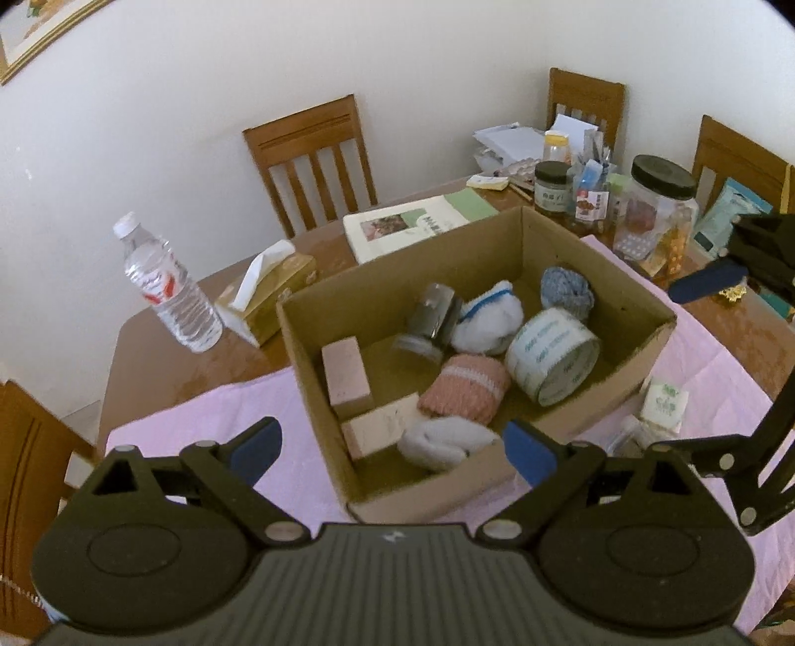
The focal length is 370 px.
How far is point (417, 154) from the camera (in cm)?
126.2
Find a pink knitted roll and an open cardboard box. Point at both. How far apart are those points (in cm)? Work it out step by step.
Pink knitted roll: pixel (465, 388), depth ≈ 31.5 cm
Open cardboard box: pixel (641, 357), depth ≈ 23.6 cm
Difference in the image plane ≈ 12.9 cm
Depth difference = 31.5 - 23.6 = 7.9 cm
Total distance = sqrt(difference in the image plane^2 + depth difference^2) = sqrt(12.9^2 + 7.9^2) = 15.1 cm
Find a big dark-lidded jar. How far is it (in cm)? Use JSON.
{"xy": [656, 208], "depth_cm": 34.5}
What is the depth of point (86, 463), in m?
0.41
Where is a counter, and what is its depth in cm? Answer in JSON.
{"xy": [149, 357], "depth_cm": 48.8}
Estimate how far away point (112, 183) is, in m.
0.89
